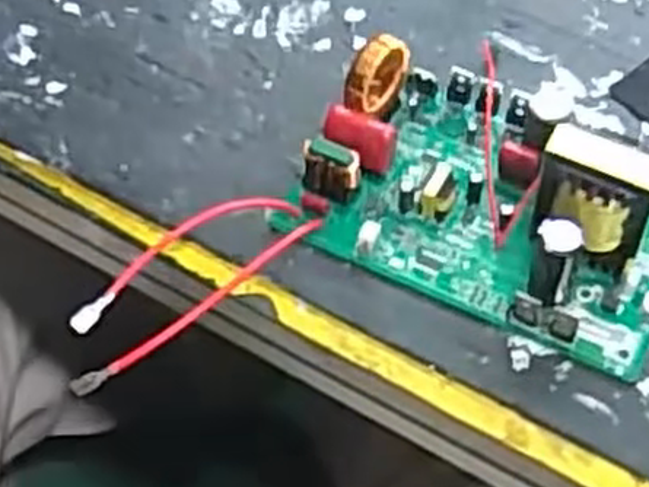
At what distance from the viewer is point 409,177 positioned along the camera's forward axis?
1.379 feet

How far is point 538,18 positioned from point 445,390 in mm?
193

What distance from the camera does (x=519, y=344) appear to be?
1.254 feet

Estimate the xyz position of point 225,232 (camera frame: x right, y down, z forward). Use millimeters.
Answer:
(-38, -4, 426)

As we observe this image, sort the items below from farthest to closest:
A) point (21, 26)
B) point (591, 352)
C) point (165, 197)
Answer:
point (21, 26), point (165, 197), point (591, 352)

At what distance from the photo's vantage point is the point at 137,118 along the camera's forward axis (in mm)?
452

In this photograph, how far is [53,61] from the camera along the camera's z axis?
469 mm

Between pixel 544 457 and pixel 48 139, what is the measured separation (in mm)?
235

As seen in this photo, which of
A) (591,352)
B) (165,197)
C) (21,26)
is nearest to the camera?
(591,352)

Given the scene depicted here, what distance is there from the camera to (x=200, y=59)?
1.544ft

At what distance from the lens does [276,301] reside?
15.90 inches

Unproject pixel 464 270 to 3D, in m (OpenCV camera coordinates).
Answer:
(0.053, 0.010, 0.401)

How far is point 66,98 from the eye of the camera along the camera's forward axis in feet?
1.504

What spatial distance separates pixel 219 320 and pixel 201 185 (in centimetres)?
5.5

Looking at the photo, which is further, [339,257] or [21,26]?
[21,26]

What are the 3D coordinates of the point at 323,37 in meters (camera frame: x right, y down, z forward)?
(-0.001, -0.091, 0.471)

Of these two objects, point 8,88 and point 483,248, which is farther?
point 8,88

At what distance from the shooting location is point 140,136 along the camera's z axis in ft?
1.458

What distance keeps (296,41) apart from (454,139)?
0.089 meters

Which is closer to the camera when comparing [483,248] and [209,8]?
[483,248]

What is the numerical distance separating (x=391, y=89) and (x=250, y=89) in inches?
2.54

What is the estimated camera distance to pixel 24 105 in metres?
0.459

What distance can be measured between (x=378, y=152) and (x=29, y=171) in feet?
0.456
